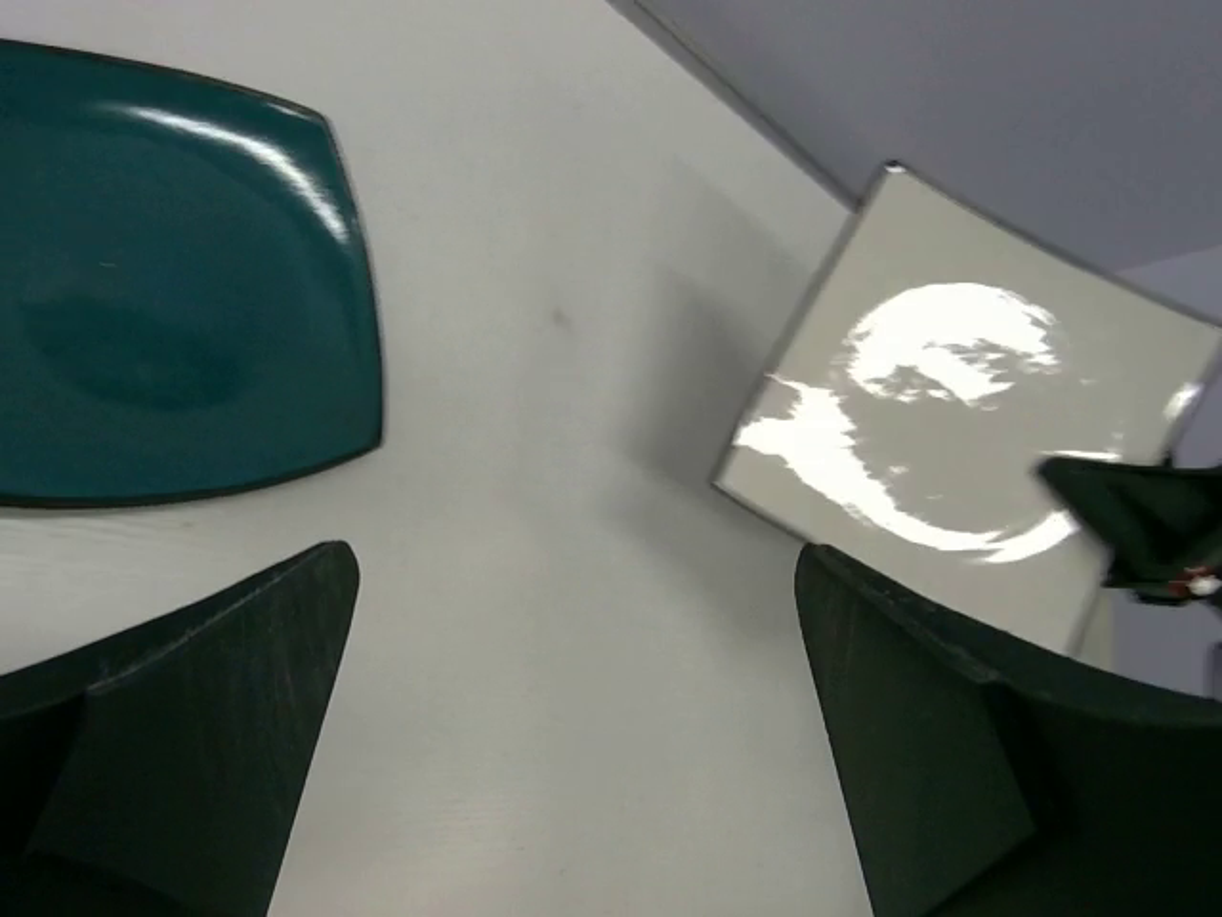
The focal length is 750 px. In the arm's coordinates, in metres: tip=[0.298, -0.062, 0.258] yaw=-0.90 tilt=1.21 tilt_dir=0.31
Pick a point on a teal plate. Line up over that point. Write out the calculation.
Teal plate: pixel (193, 354)
Where the gripper would land: (209, 581)
Error right in the image ≈ -0.022 m
Error up in the image ≈ 0.095 m
Image right, in the arm's axes = (cos(yaw), sin(yaw)) = (cos(-0.90), sin(-0.90)) = (0.622, -0.783)
Image up, in the arm's axes = (-sin(yaw), cos(yaw)) = (0.783, 0.622)
Move = error right × image right + error up × image up = -0.022 × (0.622, -0.783) + 0.095 × (0.783, 0.622) = (0.061, 0.076) m
New position = tip + move = (0.298, -0.062) + (0.061, 0.076) = (0.359, 0.014) m
Length of the move = √(0.061² + 0.076²) = 0.097 m
Lined up before the move (within 0.02 m)? 0.097 ≥ 0.02, so no
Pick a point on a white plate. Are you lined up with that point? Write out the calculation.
White plate: pixel (957, 354)
Where the gripper would land: (209, 581)
Error right in the image ≈ 0.310 m
Error up in the image ≈ 0.129 m
Image right, in the arm's axes = (cos(yaw), sin(yaw)) = (cos(-0.90), sin(-0.90)) = (0.622, -0.783)
Image up, in the arm's axes = (-sin(yaw), cos(yaw)) = (0.783, 0.622)
Move = error right × image right + error up × image up = 0.310 × (0.622, -0.783) + 0.129 × (0.783, 0.622) = (0.294, -0.162) m
New position = tip + move = (0.298, -0.062) + (0.294, -0.162) = (0.592, -0.224) m
Length of the move = √(0.294² + (-0.162)²) = 0.336 m
Lined up (within 0.02 m)? 0.336 ≥ 0.02, so no
